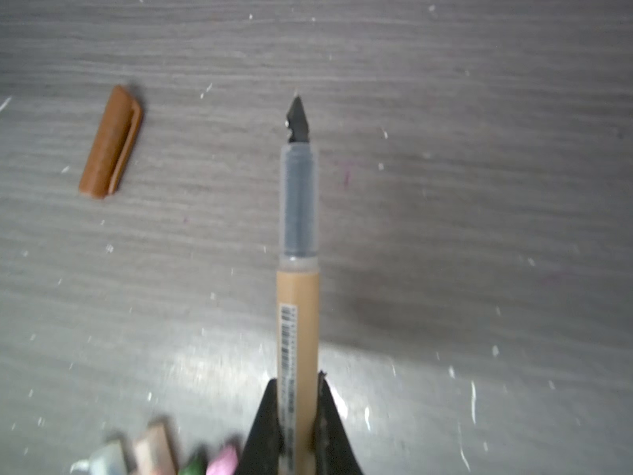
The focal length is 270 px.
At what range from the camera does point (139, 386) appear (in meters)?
0.15

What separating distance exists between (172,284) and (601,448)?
217mm

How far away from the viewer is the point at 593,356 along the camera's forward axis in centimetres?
12.6

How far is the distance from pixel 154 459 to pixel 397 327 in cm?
14.4

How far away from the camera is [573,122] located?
0.413 feet

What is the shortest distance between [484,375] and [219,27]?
0.693 feet

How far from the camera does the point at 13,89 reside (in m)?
0.15

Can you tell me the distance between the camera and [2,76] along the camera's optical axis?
0.500ft

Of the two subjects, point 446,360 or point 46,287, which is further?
point 46,287

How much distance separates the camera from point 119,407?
0.15 m

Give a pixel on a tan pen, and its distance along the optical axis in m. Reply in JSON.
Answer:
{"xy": [298, 313], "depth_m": 0.076}

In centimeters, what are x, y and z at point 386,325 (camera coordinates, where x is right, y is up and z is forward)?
(3.4, -4.1, 13.4)

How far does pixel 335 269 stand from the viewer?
5.34 inches

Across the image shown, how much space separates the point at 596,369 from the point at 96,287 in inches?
10.09

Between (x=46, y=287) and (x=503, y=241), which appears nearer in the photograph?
(x=503, y=241)

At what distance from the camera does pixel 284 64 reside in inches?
5.37

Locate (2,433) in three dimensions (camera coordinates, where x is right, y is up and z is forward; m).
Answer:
(-0.206, -0.120, 0.157)
